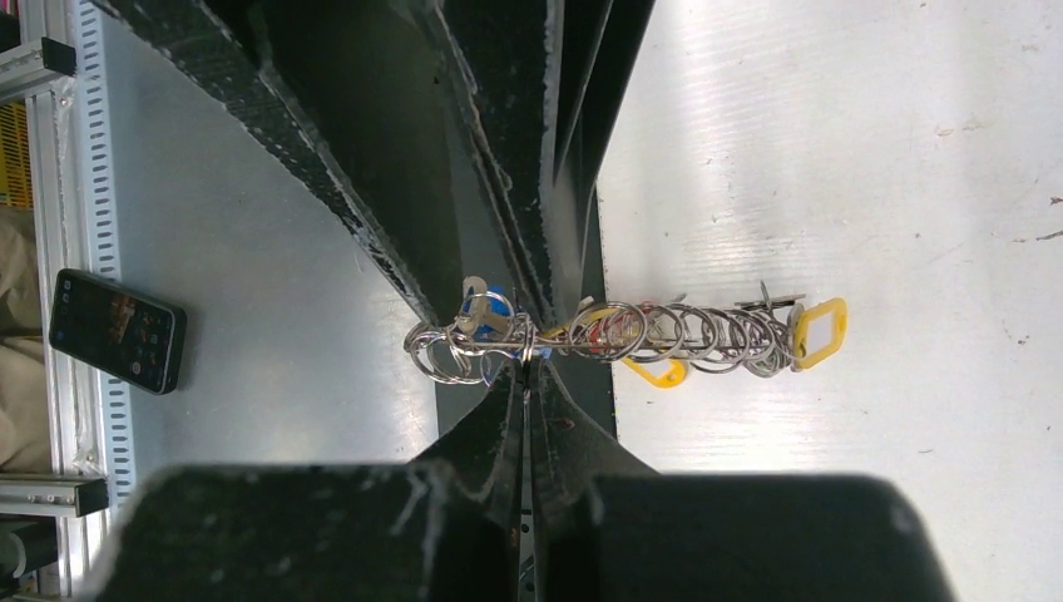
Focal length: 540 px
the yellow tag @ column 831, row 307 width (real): 1.1 in.
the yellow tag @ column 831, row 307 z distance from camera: 11.8 in.
